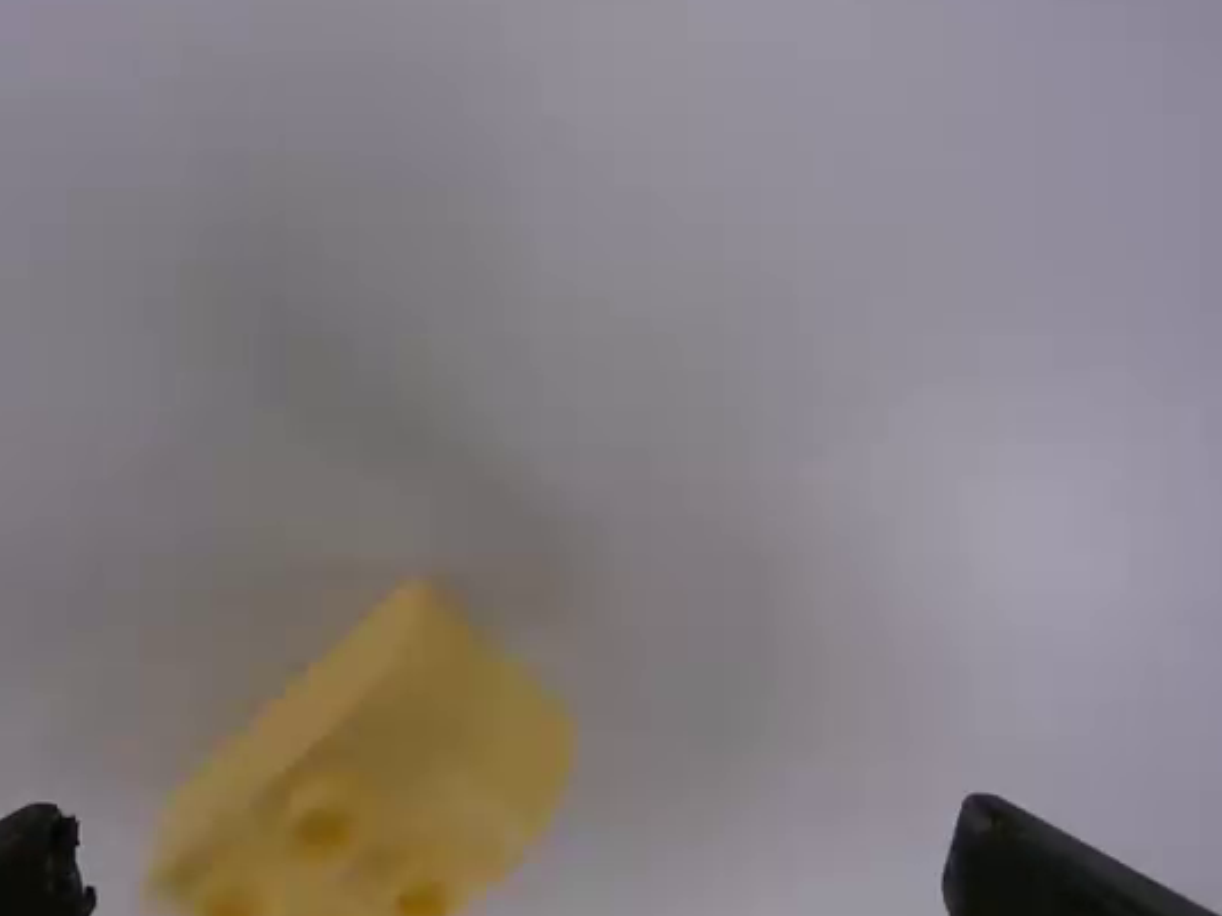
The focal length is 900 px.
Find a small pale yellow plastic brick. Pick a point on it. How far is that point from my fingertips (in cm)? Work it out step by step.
Where the fingertips would meet: at (514, 855), depth ≈ 9.5 cm
Small pale yellow plastic brick: at (400, 777), depth ≈ 10.2 cm
Ahead = object depth − fingertip depth = 10.2 − 9.5 = 0.7 cm
Right of the fingertips ≈ -1.3 cm
Down from the fingertips ≈ -0.6 cm
Total distance = √(ahead² + right² + down²) = √(0.7² + (-1.3)² + (-0.6)²) = 1.6 cm
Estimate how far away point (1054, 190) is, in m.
0.11
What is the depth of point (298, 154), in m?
0.10
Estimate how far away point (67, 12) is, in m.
0.09
